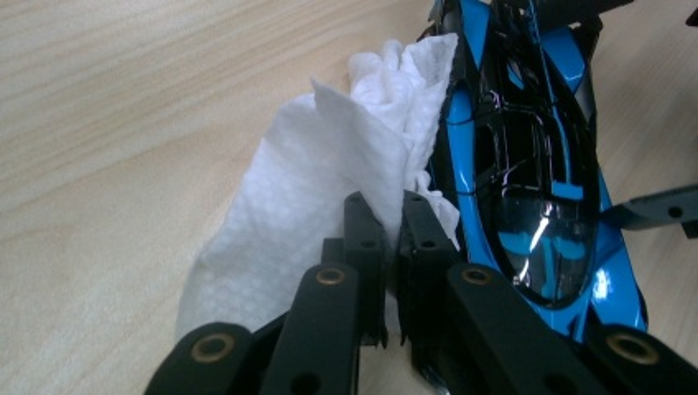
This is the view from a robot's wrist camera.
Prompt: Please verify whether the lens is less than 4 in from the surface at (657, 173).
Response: no

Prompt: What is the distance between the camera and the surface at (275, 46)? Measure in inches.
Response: 5.3 in

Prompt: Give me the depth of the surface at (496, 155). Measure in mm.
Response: 107 mm

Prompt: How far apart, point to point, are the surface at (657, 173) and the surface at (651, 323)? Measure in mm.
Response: 74 mm

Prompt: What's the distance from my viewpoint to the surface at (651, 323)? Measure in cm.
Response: 13.8 cm

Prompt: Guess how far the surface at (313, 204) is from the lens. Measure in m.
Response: 0.095 m

